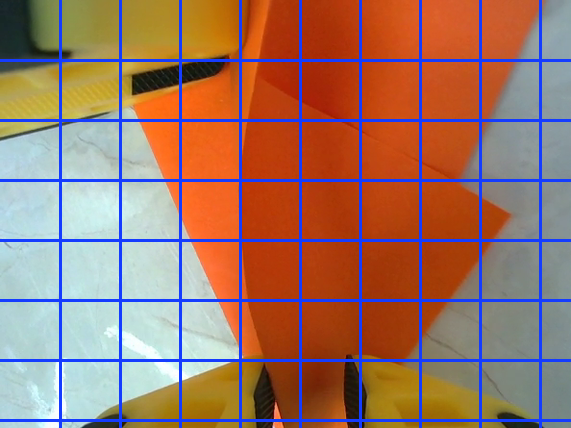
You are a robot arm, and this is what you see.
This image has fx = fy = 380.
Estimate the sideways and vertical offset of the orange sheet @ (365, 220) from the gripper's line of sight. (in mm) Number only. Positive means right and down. (+12, -39)
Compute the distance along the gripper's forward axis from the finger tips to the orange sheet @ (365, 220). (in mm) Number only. 6
